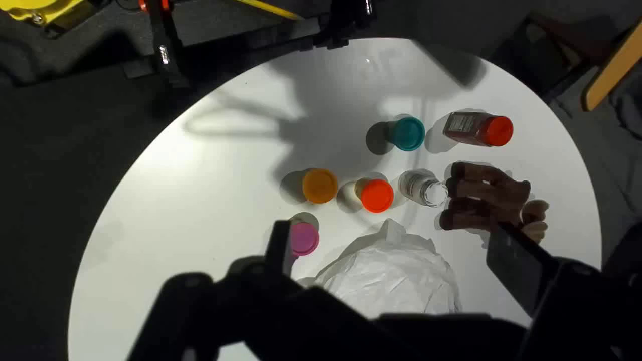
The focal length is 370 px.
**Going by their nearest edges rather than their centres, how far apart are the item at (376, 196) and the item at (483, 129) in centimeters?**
13.5 cm

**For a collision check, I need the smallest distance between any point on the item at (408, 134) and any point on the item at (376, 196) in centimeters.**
5.2 cm

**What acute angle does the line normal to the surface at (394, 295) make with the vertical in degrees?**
2 deg

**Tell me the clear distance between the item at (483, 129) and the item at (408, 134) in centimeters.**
6.7 cm

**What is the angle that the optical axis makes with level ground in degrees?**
72 deg

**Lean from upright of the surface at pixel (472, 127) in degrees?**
2 deg

